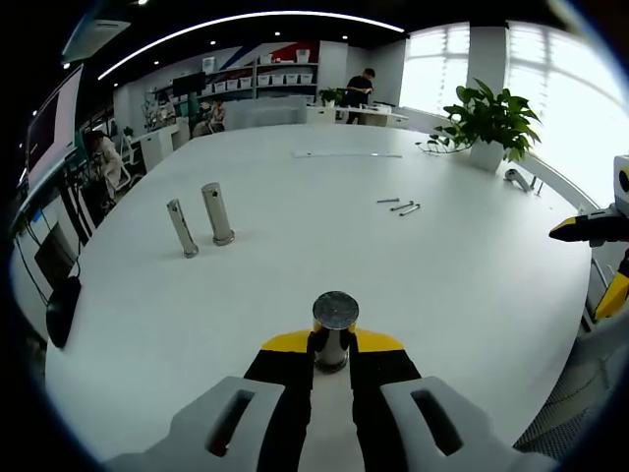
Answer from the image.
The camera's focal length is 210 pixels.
Operator: What is the true 3D distance from pixel (424, 122) to pixel (225, 178)? [millimetres]
Robot: 3468 mm
Operator: What is the true 3D distance from pixel (288, 134) to pixel (340, 81)? [millimetres]
Robot: 4715 mm
Operator: What is the true 3D distance from pixel (462, 278) to pixel (231, 210)? [millimetres]
Robot: 293 mm
Operator: camera to pixel (366, 76) longer than camera to pixel (231, 210)?
Robot: Yes
Operator: depth of pixel (225, 178)
[millimetres]
Robot: 348 mm
